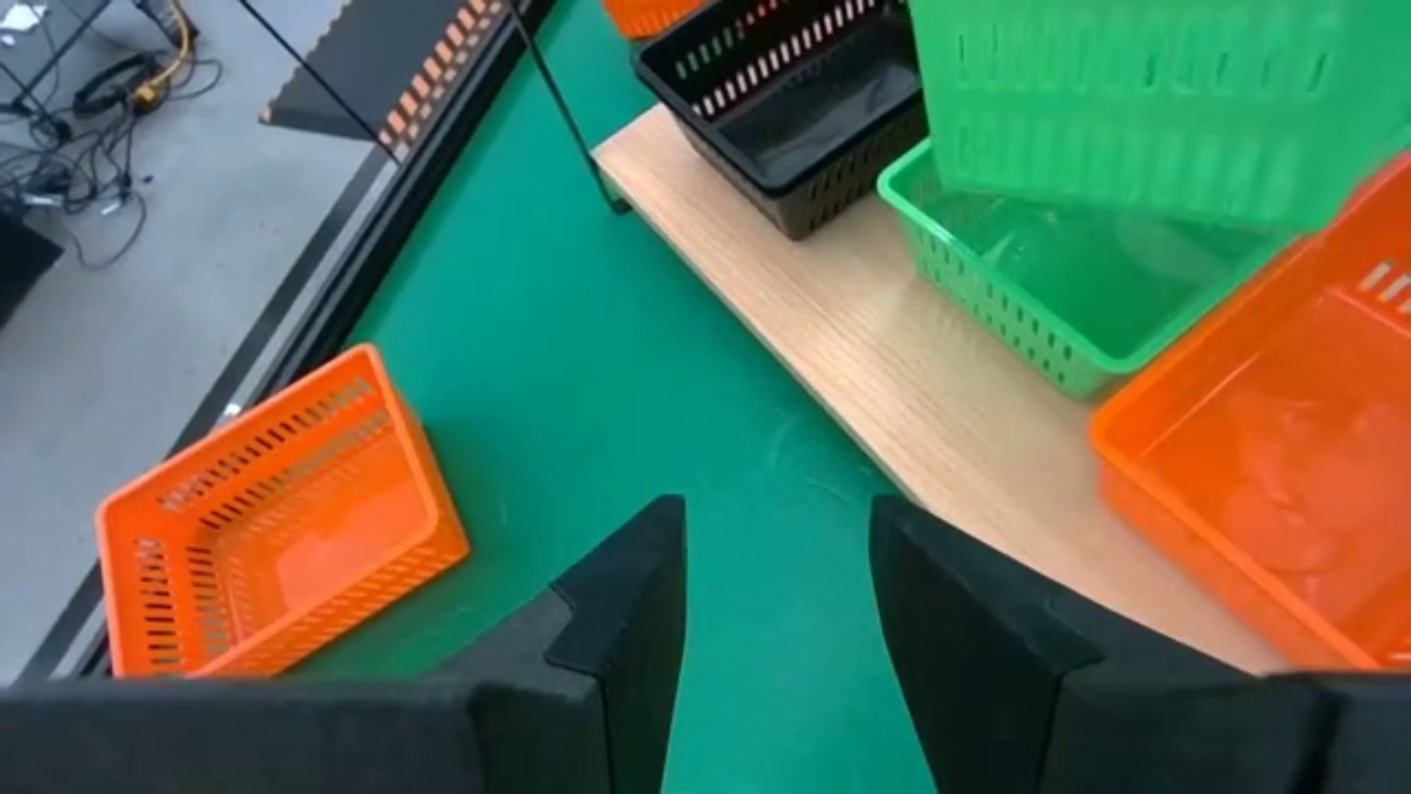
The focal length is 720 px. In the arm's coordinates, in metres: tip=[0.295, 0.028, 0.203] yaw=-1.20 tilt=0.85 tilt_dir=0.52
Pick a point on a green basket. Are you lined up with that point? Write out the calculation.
Green basket: at (1090, 283)
Going straight down, the gripper lands at: (825, 690)
Offset right in the picture ≈ 0.124 m
Offset up in the picture ≈ 0.150 m
Picture right, in the arm's axes = (cos(yaw), sin(yaw)) = (cos(-1.20), sin(-1.20)) = (0.362, -0.932)
Picture up, in the arm's axes = (-sin(yaw), cos(yaw)) = (0.932, 0.362)
Move = offset right × picture right + offset up × picture up = 0.124 × (0.362, -0.932) + 0.150 × (0.932, 0.362) = (0.185, -0.061) m
Goal = tip + move = (0.295, 0.028) + (0.185, -0.061) = (0.480, -0.033) m
Length of the move = √(0.185² + (-0.061)²) = 0.195 m
Lined up (within 0.02 m)? 0.195 ≥ 0.02, so no
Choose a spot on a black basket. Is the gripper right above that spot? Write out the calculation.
Black basket: at (781, 76)
Going straight down, the gripper lands at: (825, 690)
Offset right in the picture ≈ 0.002 m
Offset up in the picture ≈ 0.295 m
Picture right, in the arm's axes = (cos(yaw), sin(yaw)) = (cos(-1.20), sin(-1.20)) = (0.362, -0.932)
Picture up, in the arm's axes = (-sin(yaw), cos(yaw)) = (0.932, 0.362)
Move = offset right × picture right + offset up × picture up = 0.002 × (0.362, -0.932) + 0.295 × (0.932, 0.362) = (0.276, 0.105) m
Goal = tip + move = (0.295, 0.028) + (0.276, 0.105) = (0.571, 0.133) m
Length of the move = √(0.276² + 0.105²) = 0.295 m
Lined up (within 0.02 m)? 0.295 ≥ 0.02, so no
